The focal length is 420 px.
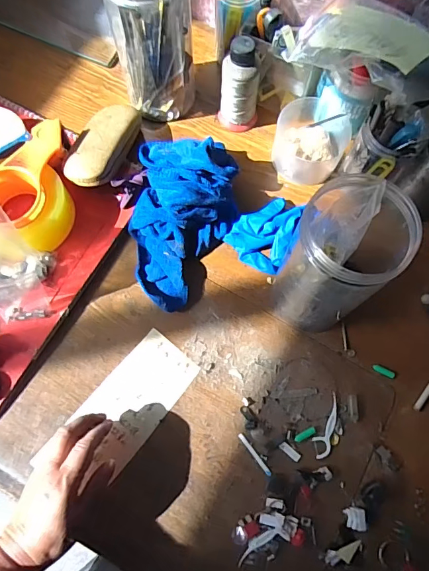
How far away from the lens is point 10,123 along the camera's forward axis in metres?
0.559

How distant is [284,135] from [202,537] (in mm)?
496

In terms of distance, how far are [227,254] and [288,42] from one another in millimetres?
260

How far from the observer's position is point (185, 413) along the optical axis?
1.573 ft

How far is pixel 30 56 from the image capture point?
0.648m

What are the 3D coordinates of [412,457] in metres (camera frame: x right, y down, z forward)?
(0.221, 0.193, 0.464)

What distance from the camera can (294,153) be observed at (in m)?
0.559

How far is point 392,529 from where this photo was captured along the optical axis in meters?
0.441

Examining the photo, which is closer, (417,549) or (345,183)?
(345,183)

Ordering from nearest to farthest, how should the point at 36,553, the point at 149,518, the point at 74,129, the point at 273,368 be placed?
1. the point at 36,553
2. the point at 149,518
3. the point at 273,368
4. the point at 74,129

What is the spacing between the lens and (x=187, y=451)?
1.517 ft

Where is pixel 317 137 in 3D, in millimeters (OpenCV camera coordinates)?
(139, -199, 560)

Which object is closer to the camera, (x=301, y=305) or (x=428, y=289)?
(x=301, y=305)

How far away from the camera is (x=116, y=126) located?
1.795 ft

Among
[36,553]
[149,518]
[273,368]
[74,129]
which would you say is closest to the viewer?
[36,553]

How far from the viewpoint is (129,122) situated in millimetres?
560

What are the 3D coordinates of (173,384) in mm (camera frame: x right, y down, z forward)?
(-49, 117, 489)

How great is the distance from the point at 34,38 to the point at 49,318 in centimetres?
47.1

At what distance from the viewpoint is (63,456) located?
1.280 ft

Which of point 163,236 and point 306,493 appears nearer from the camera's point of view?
point 306,493

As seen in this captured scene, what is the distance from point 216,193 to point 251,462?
1.031ft

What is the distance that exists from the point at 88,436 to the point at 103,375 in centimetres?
9.5

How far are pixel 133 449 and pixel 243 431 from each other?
0.124 metres
